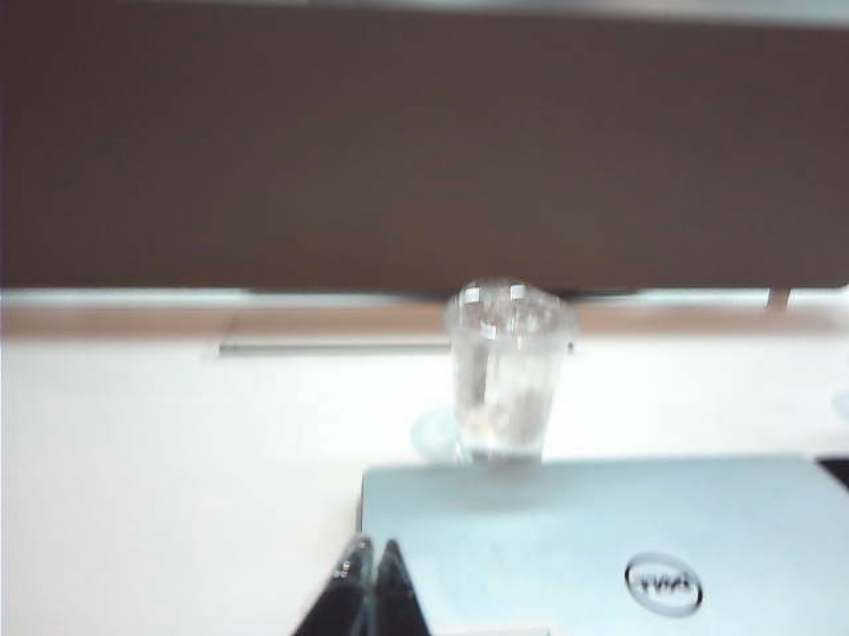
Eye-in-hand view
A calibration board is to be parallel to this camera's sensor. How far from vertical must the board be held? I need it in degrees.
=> 22
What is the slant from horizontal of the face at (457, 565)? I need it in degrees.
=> 1
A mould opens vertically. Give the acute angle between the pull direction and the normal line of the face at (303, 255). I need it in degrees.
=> 84
